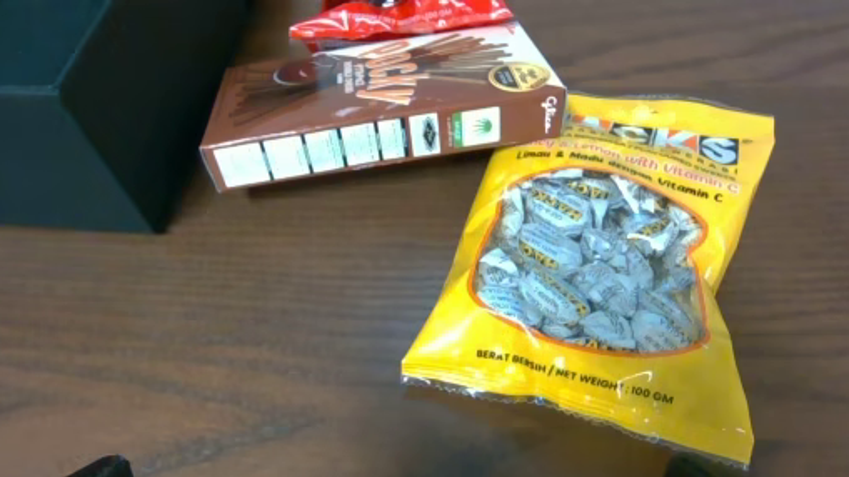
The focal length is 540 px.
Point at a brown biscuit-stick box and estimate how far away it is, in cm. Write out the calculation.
Position in the image: (386, 102)
Opposite edges: (208, 131), (555, 76)
Apparent span = √((555 − 208)² + (131 − 76)²) = 351 px
Real span ≈ 14.3 cm
Depth = focal length × real span / apparent span = 540 × 14.3 / 351 = 22.0 cm
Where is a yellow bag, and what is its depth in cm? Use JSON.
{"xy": [574, 326], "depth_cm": 17.8}
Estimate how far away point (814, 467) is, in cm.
17.6
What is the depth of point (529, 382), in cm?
17.8
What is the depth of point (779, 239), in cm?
22.2
